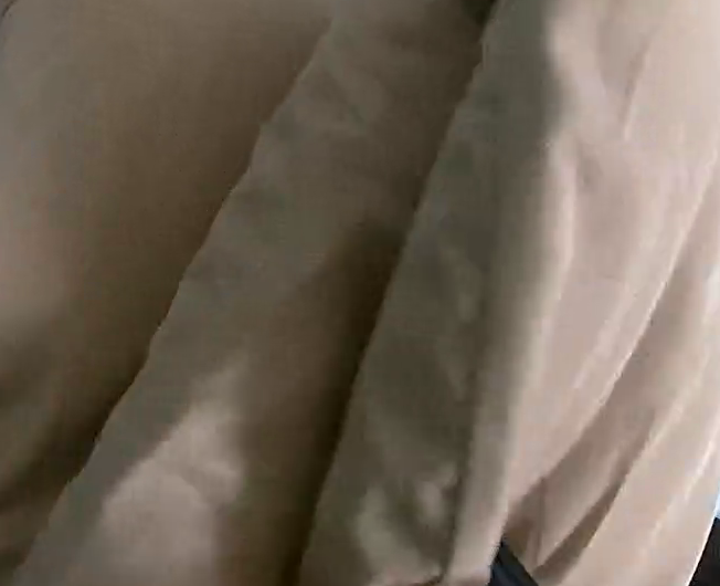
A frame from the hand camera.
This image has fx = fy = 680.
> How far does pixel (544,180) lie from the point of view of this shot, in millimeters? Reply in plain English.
Along the camera's viewing axis, pixel (544,180) is 93 millimetres out.
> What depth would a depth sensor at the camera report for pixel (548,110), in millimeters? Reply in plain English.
The z-distance from the camera to pixel (548,110) is 92 millimetres.
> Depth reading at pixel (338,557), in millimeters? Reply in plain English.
The estimated depth of pixel (338,557) from the camera is 97 millimetres.
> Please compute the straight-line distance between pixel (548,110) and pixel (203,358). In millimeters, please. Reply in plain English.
The direct distance between pixel (548,110) and pixel (203,358) works out to 61 millimetres.
